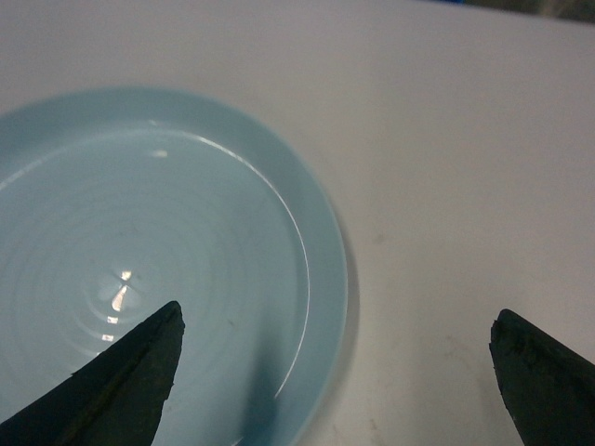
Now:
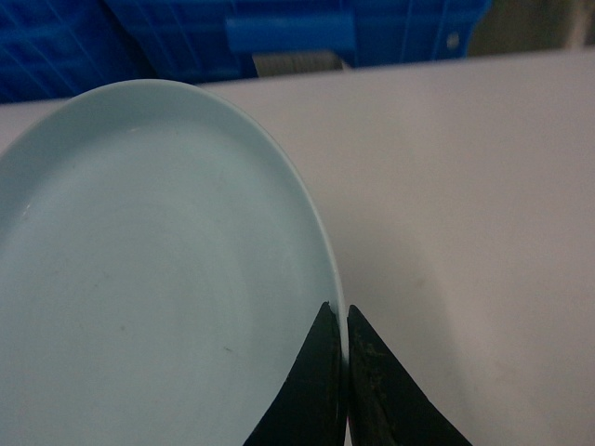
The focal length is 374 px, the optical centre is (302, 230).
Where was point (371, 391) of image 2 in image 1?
on the gripper
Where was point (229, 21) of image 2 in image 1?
out of view
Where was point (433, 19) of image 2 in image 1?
out of view
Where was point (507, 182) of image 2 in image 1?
[472, 154]
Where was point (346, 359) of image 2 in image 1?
on the gripper
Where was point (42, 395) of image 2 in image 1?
out of view
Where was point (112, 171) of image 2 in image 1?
out of view
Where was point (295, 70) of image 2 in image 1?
out of view
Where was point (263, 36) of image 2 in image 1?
out of view
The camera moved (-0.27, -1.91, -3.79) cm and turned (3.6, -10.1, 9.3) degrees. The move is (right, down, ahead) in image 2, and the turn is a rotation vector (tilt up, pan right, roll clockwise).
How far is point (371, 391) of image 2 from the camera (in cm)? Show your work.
Same point in image 1: it moves with the camera, so can't triangulate
Depth by eye ~ 6.9 cm
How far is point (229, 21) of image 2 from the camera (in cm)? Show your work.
Same point in image 1: out of view, so can't triangulate
Depth by eye ~ 30.2 cm
